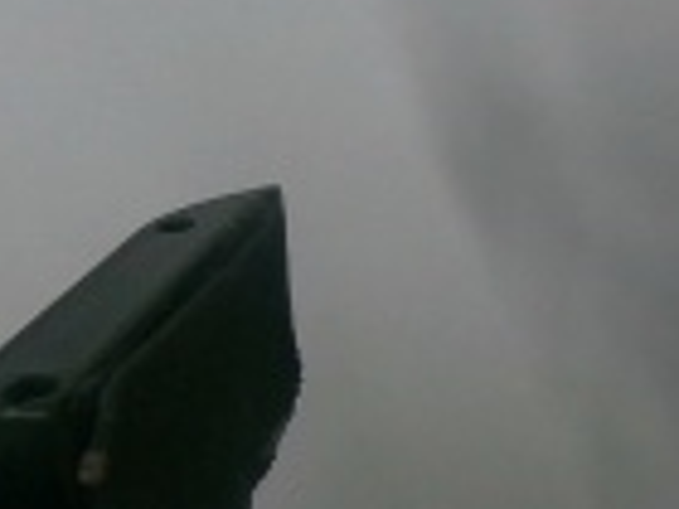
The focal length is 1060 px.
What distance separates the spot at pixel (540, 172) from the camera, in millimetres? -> 137 millimetres
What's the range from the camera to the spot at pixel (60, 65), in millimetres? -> 155 millimetres
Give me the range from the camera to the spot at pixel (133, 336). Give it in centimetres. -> 8 centimetres
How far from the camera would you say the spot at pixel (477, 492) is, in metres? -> 0.15 metres
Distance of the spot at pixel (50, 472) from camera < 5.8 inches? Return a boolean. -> true
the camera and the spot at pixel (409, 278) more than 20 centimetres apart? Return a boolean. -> false
